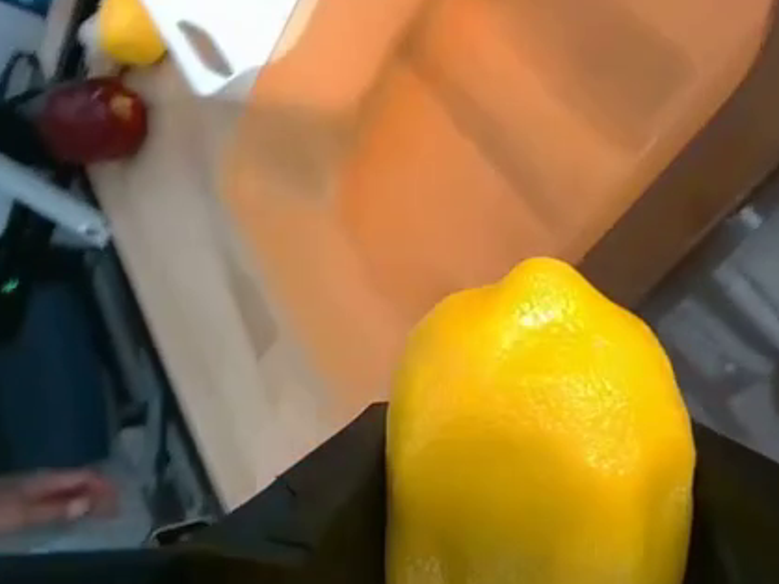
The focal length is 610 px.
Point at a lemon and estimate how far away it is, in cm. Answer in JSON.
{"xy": [541, 454], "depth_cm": 7.5}
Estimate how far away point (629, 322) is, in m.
0.090
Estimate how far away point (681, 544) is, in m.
0.082
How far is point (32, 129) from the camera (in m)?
0.562
